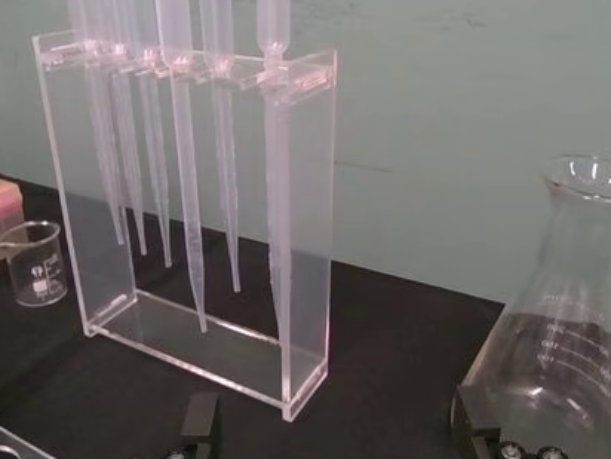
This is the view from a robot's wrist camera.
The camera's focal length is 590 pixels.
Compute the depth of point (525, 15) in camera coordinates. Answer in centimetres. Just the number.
55.9

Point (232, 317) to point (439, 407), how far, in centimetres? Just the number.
14.8

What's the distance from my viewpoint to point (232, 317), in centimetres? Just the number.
39.8

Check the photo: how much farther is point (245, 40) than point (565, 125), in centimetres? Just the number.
13.9

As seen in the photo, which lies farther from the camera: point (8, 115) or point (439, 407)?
point (8, 115)

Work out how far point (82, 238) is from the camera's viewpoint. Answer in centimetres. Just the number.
35.3

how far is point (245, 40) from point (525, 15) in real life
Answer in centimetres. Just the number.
33.3

